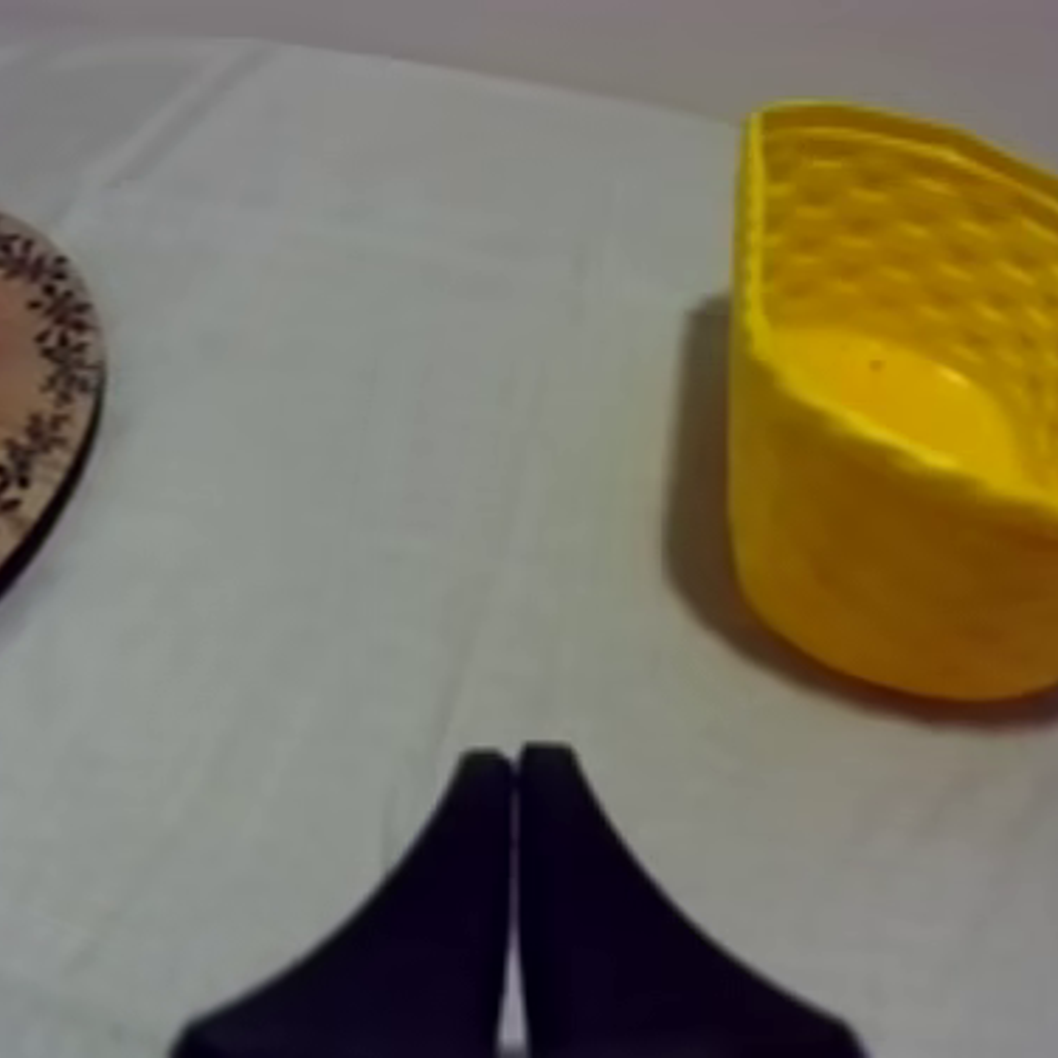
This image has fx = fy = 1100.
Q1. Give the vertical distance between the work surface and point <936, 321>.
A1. 2.4 centimetres.

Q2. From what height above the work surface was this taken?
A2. 25.9 centimetres.

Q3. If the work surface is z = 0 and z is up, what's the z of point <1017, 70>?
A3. 8.3 centimetres.

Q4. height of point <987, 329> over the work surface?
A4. 3.3 centimetres.

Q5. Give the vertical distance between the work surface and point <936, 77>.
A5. 6.3 centimetres.

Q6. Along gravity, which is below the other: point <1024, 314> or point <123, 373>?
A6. Point <123, 373>.

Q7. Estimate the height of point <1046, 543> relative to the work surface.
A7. 8.6 centimetres.

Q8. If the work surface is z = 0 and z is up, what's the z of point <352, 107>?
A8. 0.0 centimetres.

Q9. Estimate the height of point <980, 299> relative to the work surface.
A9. 4.2 centimetres.

